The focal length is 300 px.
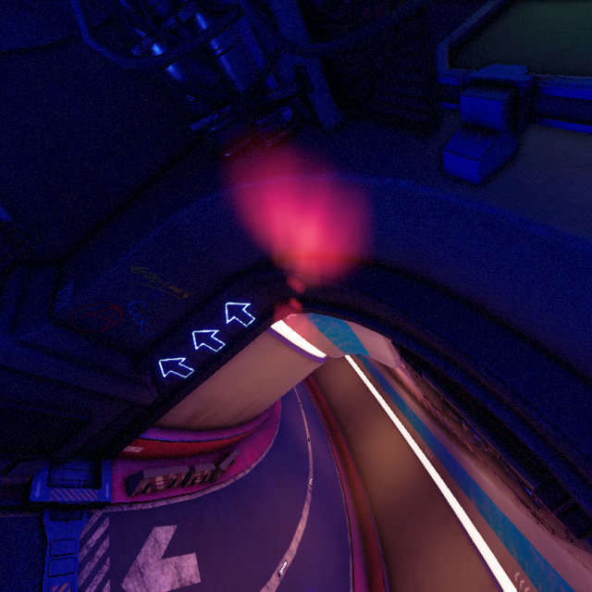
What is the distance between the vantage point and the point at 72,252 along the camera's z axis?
9.22 meters

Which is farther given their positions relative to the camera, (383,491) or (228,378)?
(383,491)

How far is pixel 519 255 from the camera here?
11.1 ft

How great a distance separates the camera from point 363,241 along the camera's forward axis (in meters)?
6.15

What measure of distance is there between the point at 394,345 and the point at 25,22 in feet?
37.0

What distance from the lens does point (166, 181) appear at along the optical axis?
8500mm

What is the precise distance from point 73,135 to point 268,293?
6747 millimetres

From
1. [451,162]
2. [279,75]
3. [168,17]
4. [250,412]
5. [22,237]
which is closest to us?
[451,162]

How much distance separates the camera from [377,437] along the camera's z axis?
3525cm

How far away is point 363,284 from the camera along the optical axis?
661cm

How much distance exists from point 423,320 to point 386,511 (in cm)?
2874

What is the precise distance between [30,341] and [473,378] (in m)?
10.2

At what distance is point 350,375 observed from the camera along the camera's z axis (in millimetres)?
46594

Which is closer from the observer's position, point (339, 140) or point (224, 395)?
point (339, 140)

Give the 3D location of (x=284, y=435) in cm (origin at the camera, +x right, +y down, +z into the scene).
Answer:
(-105, 1268, 2695)

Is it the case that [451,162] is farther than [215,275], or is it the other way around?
[215,275]

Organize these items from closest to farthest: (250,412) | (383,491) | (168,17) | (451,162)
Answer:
1. (451,162)
2. (168,17)
3. (250,412)
4. (383,491)

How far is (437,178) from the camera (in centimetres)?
377

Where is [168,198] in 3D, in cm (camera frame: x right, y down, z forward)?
(-333, -255, 775)

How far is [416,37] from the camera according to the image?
312cm

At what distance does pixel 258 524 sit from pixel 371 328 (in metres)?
14.0

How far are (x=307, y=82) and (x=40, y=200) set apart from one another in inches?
317

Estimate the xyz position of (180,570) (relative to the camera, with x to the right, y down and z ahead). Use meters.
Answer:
(-4.18, 9.95, 10.73)
